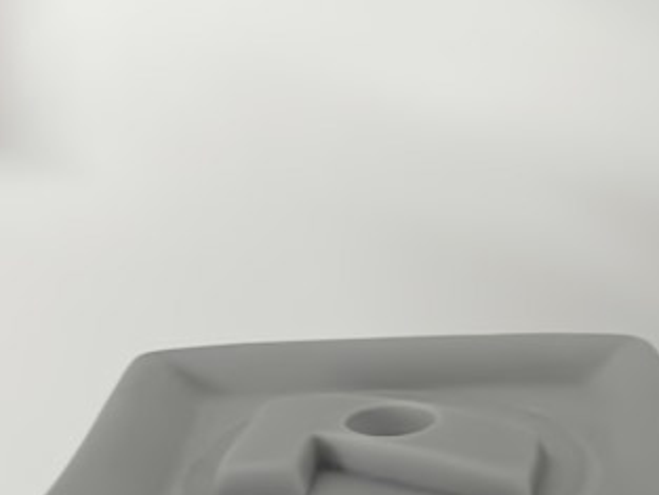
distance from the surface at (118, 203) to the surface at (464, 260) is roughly 3 inches
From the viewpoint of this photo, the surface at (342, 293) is 10 inches away.
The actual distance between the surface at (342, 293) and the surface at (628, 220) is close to 3 inches.
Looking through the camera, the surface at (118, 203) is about 10 inches away.
